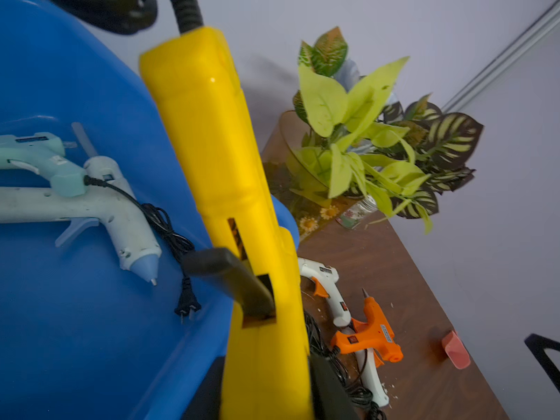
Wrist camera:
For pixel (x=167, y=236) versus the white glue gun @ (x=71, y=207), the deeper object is pixel (x=167, y=236).
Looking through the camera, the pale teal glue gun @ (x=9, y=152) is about 8.9 inches away.
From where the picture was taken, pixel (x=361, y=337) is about 13.9 inches away.
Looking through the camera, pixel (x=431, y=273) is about 27.7 inches away.
